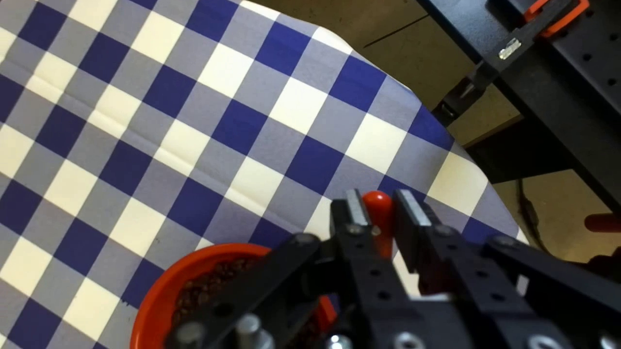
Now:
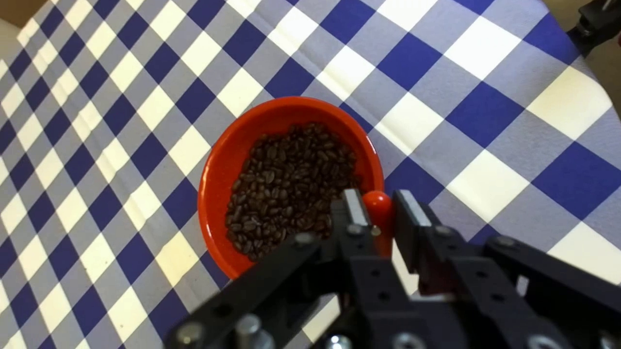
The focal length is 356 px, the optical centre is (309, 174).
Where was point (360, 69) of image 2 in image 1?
[269, 180]
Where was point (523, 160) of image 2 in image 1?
hidden
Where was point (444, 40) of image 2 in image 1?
[342, 139]
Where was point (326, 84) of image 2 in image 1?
[238, 201]
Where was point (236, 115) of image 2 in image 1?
[141, 254]
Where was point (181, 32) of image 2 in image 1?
[34, 164]
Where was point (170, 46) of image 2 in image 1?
[22, 183]
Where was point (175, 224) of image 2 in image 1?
out of view
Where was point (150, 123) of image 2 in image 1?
[25, 285]
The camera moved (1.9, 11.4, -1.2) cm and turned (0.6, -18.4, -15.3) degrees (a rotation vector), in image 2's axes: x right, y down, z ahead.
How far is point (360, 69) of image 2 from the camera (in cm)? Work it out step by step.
In image 1: (269, 180)
Lens distortion: small
Corrected for the turn = (269, 180) rotated by (-0.6, 18.4, 15.3) degrees = (383, 188)
Shift in y = 188 - 69 = 119 px
Pixels from centre = 188 - 174 = 14 px
Depth = (focal length * move down - pixels from centre * move ahead) / shift = (356 * 11.4 - 14 * (-1.2)) / 119 = (4058.4 - (-16.8)) / 119 = 4075.2 / 119 = 34.2 cm
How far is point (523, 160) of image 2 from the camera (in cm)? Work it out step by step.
In image 1: hidden, so can't triangulate
Depth by eye: about 27.7 cm
